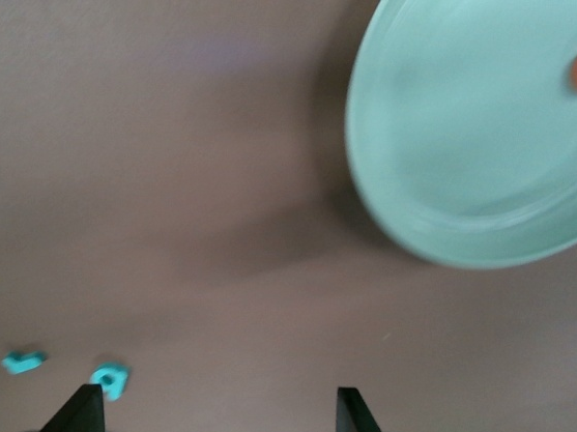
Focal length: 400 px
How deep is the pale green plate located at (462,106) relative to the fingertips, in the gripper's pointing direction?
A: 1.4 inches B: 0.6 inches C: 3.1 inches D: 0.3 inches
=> C
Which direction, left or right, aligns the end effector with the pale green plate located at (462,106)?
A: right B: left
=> A
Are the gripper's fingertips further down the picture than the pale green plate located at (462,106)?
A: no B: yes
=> B
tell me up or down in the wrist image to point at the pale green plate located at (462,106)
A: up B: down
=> A
